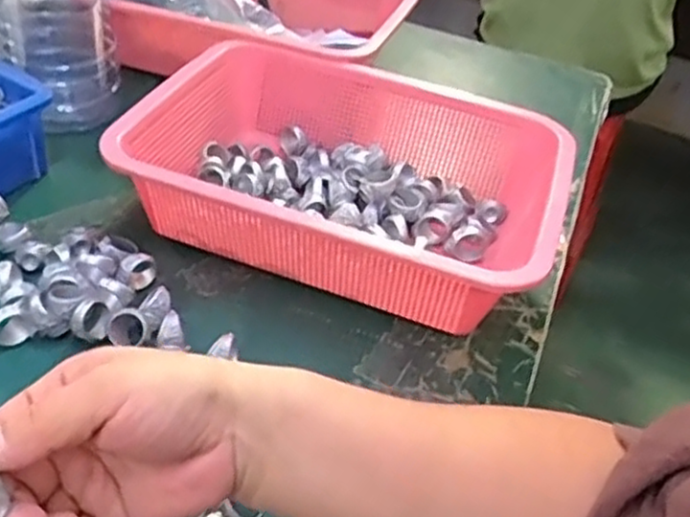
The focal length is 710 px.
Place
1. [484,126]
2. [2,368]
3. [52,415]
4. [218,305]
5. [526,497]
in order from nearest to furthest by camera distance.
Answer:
[52,415] < [526,497] < [2,368] < [218,305] < [484,126]

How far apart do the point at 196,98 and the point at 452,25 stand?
3.473 ft

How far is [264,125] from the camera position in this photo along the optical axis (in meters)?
0.617

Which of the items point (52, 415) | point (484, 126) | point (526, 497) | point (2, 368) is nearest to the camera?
point (52, 415)

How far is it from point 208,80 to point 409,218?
0.652ft

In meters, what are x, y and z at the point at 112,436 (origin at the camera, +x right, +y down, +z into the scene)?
(-0.086, 0.066, 0.259)

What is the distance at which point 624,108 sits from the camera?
1.374 meters

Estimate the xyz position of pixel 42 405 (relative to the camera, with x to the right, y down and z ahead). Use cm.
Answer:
(-11.1, 5.4, 25.7)

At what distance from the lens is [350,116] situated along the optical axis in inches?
23.54

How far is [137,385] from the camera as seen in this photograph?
0.263 m

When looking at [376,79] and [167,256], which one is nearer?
[167,256]

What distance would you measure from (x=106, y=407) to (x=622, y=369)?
4.743ft

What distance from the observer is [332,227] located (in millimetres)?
418

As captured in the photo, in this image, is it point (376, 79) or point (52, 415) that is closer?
point (52, 415)

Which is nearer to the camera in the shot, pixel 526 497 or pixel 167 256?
pixel 526 497

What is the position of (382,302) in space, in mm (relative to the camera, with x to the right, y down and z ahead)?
(25, 29, 478)

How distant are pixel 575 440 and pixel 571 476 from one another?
23 mm

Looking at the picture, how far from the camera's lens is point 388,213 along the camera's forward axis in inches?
21.39

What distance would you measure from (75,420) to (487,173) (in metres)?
0.414

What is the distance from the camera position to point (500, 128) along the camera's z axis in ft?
1.875

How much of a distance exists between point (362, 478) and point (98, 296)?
22.5 centimetres

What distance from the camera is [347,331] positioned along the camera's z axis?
18.69 inches

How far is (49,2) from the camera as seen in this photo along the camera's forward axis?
24.67 inches
